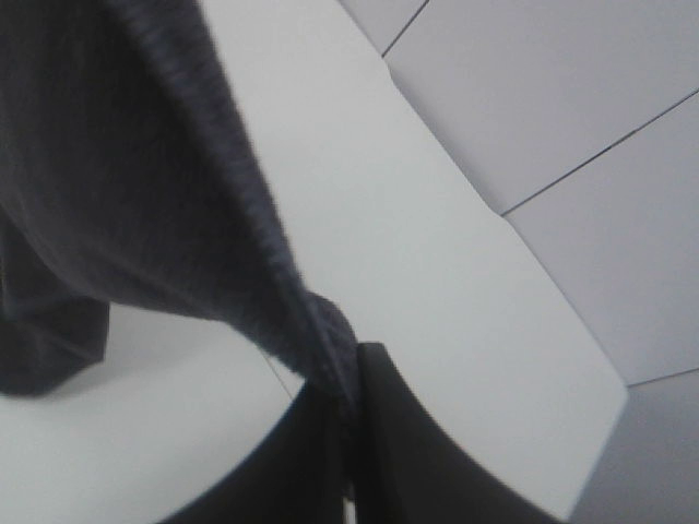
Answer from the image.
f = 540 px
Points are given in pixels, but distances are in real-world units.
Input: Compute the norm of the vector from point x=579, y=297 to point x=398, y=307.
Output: About 383 millimetres.
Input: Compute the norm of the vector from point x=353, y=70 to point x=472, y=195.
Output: About 318 millimetres.
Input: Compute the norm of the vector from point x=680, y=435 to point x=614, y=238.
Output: About 357 millimetres.
